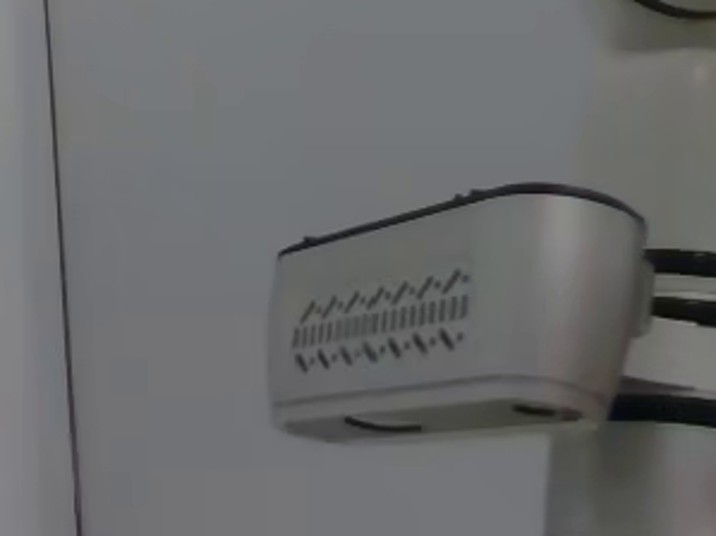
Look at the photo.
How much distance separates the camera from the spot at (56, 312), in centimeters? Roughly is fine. 87
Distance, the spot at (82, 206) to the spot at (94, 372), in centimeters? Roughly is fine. 10
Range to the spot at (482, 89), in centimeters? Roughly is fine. 80
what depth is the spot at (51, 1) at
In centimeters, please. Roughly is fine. 88
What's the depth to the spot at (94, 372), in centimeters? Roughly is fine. 88
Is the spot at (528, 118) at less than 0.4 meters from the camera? no
